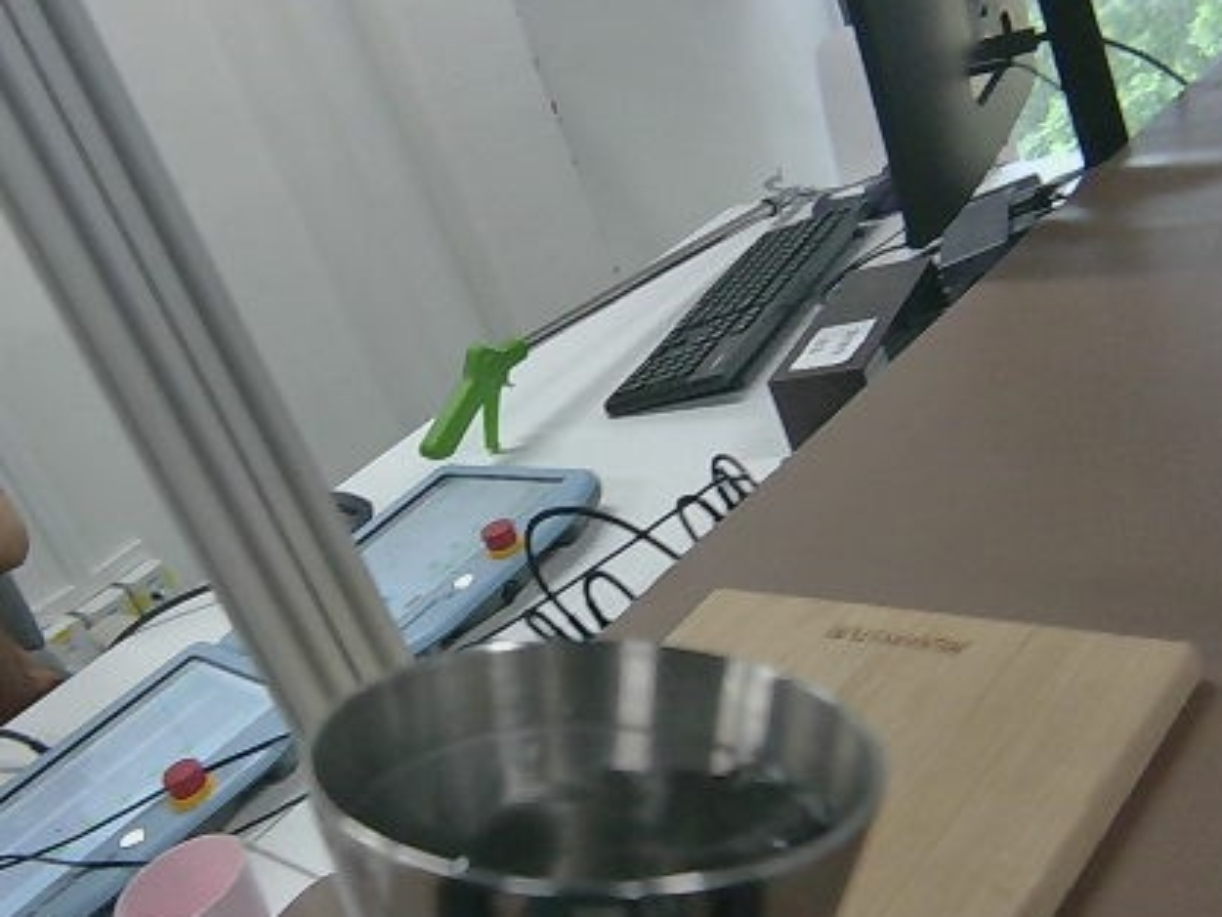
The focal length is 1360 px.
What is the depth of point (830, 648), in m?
0.621
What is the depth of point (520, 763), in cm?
17.4
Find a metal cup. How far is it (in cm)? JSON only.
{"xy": [596, 845], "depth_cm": 17.1}
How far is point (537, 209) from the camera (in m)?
2.613
